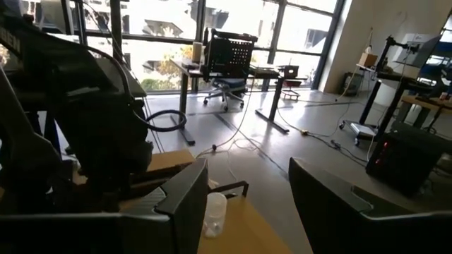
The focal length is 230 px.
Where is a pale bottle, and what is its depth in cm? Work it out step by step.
Position in the image: (214, 213)
Edges: (212, 237), (218, 192)
Span in the image = sqrt((218 - 212)^2 + (237 - 192)^2) = 45 px
Real span: about 7.0 cm
Distance = focal length * real span / span in the image = 230 * 7.0 / 45 = 35.8 cm
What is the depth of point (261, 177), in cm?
209.8
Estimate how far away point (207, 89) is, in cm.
372.6
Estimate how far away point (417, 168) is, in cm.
208.2
